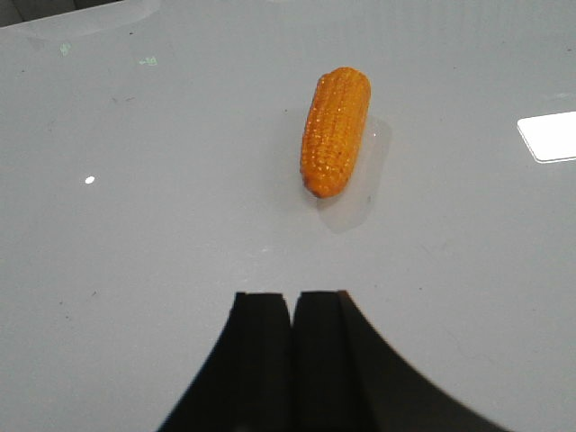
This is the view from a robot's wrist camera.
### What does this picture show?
It shows an orange corn-shaped object on a light grey surface, with a dark gripper in the foreground.

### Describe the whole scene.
A bumpy orange object shaped like an ear of corn lies on a pale, shiny surface. Dark gripper fingers come in from the bottom edge of the view. A bright white patch is at the right edge, and a few small marks are on the left side of the surface.

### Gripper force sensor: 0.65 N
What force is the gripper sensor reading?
0.65 N

### What distance separates the corn at pixel x=337, y=131 from the camera in cm? Format: JSON
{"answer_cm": 31.7}

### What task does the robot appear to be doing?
It seems to be reaching toward an orange corn-shaped object, perhaps to pick it up.

